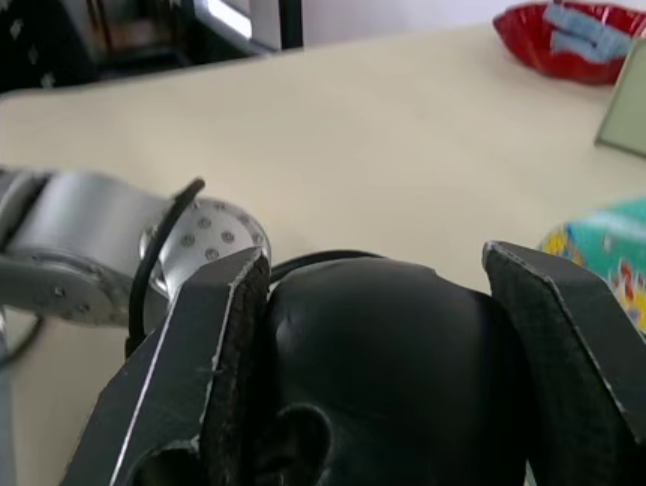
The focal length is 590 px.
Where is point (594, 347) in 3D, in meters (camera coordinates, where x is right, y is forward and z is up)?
(0.029, 0.062, -0.011)

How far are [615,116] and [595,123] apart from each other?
2.47 inches

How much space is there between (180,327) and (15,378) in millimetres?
325

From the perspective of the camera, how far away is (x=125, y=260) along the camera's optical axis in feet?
0.818

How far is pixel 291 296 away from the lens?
0.272 ft

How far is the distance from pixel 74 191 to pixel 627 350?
0.248 m

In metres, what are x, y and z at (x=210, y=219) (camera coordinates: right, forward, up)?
(-0.050, 0.261, 0.011)

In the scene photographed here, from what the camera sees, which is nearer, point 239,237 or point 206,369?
point 206,369

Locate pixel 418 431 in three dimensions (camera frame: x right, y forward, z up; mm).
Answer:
(11, 67, -21)

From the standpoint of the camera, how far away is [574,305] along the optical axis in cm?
6.8

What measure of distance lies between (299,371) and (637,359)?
0.038 m

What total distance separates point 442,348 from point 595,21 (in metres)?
0.764

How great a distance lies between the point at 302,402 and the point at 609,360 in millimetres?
34

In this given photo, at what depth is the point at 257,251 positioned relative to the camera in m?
0.088

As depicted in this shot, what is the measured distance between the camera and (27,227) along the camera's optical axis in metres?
0.257

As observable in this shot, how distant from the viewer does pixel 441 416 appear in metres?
0.068

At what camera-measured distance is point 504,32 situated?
28.50 inches

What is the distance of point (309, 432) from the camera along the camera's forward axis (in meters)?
0.069

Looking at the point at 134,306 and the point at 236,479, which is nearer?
the point at 236,479

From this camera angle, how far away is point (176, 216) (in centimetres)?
25.2

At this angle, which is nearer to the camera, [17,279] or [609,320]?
[609,320]
